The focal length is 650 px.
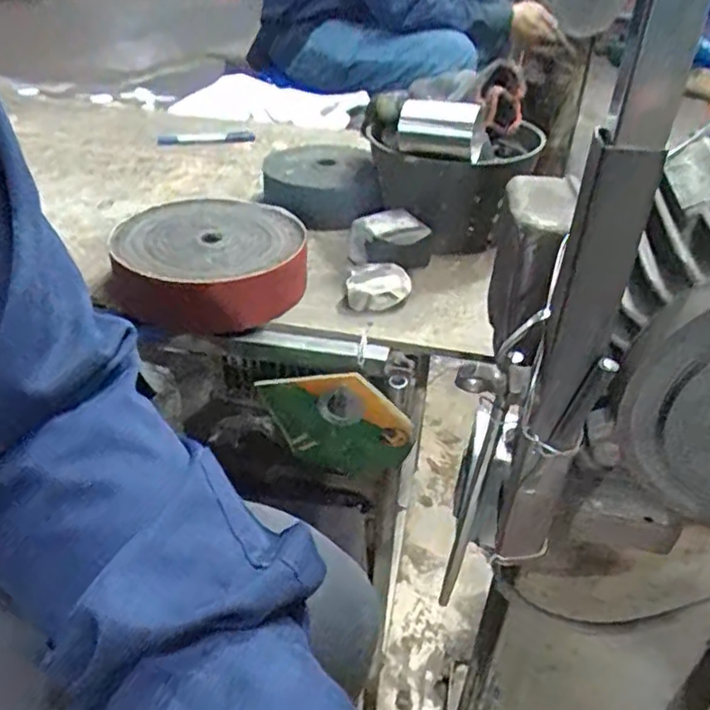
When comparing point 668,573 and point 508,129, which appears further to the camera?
point 508,129

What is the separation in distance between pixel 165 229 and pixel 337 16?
111.7 centimetres

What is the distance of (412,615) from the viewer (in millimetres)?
1140

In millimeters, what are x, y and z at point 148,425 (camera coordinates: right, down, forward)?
(-98, 33, 306)

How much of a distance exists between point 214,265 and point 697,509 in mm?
394

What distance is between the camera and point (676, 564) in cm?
53.0

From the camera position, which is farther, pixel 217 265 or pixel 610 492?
pixel 217 265

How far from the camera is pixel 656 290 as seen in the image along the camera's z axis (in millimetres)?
324

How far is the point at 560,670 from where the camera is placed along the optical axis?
658 mm

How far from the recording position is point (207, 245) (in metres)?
0.575

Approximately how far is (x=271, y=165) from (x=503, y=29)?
116.1 cm

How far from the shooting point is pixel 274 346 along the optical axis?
542mm

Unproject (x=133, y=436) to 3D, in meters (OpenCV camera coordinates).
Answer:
(-0.100, 0.037, 0.293)

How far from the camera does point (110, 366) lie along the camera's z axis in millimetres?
305

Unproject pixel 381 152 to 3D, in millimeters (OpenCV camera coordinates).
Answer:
(26, -195, 622)

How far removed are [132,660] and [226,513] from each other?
7.4 cm

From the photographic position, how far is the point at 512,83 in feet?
2.055

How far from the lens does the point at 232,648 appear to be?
0.815 ft

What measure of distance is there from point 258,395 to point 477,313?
205 mm

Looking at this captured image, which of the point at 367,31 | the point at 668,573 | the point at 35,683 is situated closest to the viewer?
the point at 35,683

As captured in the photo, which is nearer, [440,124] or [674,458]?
[674,458]

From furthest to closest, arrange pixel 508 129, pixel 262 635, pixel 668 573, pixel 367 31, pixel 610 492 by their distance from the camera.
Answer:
pixel 367 31
pixel 508 129
pixel 668 573
pixel 610 492
pixel 262 635

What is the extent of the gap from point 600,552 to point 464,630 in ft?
2.132
